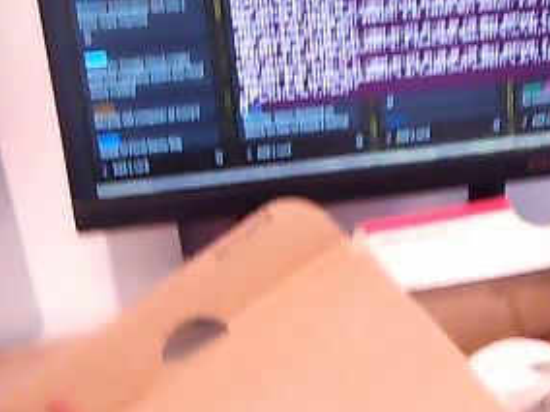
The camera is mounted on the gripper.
From the lens, the surface at column 471, row 215 is about 45.3 cm away.
The z-distance from the camera to the surface at column 535, row 70 is 49.8 cm.
The Euclidean distance from the surface at column 101, row 225 to the surface at column 535, row 70 measures 25.7 cm.
Straight-line distance, the surface at column 471, row 215 to the surface at column 471, row 325: 6.3 cm.
The surface at column 101, row 225 sits 48.6 cm from the camera.
